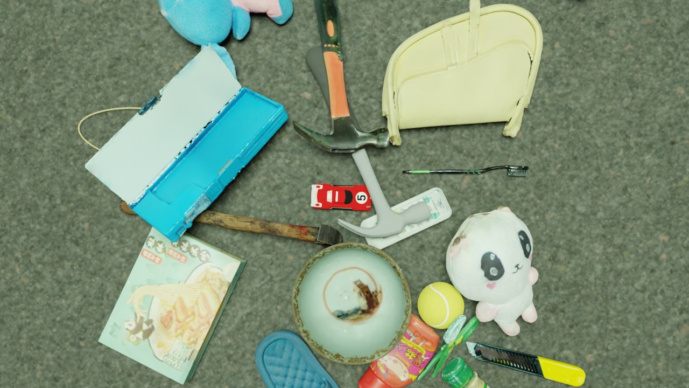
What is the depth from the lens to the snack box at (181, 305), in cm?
72.8
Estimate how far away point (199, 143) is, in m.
0.62
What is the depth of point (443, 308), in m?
0.67
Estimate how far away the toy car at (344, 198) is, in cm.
73.9
